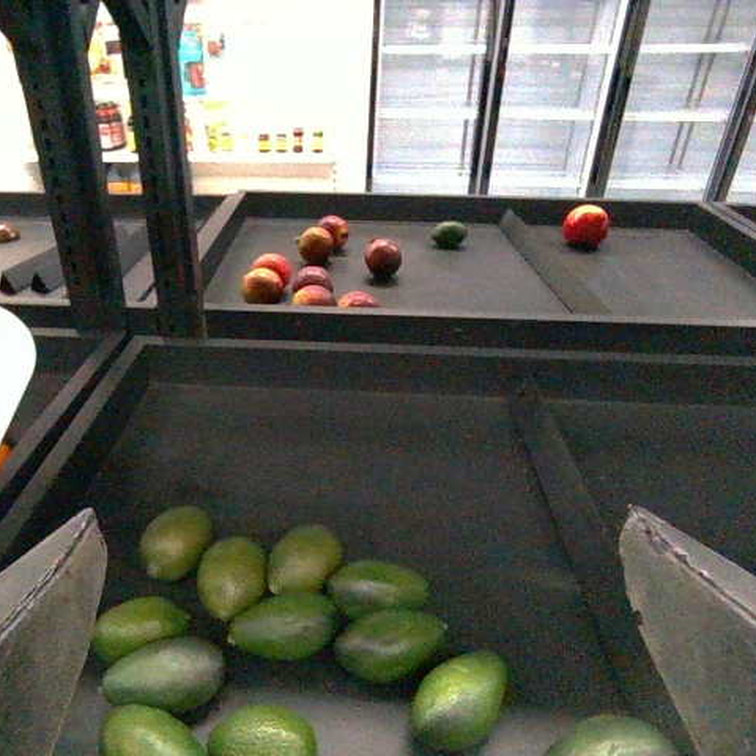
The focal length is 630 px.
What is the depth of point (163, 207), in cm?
88.1
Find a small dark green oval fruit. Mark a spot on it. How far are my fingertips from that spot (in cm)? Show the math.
Where the fingertips would meet: pixel (347, 526), depth ≈ 10.0 cm
Small dark green oval fruit: pixel (460, 696), depth ≈ 47.1 cm
Ahead = object depth - fingertip depth = 47.1 - 10.0 = 37.1 cm
Right of the fingertips ≈ 11.5 cm
Down from the fingertips ≈ 21.3 cm
Total distance = sqrt(ahead^2 + right^2 + down^2) = sqrt(37.1^2 + 11.5^2 + 21.3^2) = 44.3 cm
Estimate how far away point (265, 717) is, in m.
0.46
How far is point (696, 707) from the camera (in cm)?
8.7
